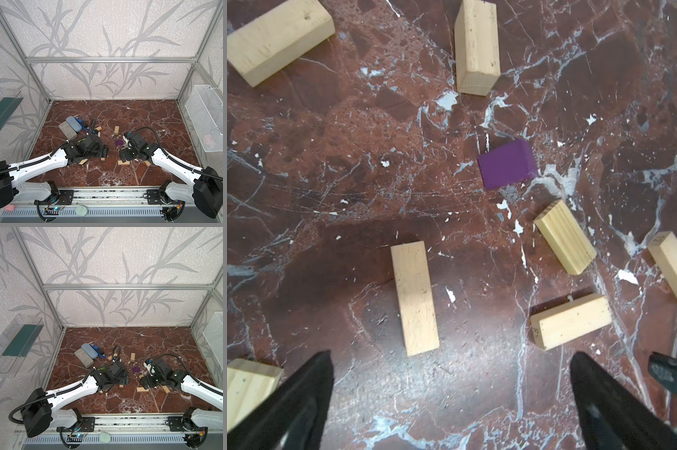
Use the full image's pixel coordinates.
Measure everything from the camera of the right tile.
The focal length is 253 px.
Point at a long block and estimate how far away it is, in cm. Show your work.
Location: (414, 298)
Edges: (398, 301), (432, 296)
Span in the image = √((432 − 398)² + (301 − 296)²) = 34 px
Actual span ≈ 2.5 cm
Distance from the camera = focal length × actual span ÷ span in the image = 253 × 2.5 ÷ 34 = 18.6 cm
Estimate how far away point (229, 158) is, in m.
0.17
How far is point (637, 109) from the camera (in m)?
0.29
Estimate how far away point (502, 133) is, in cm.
23.7
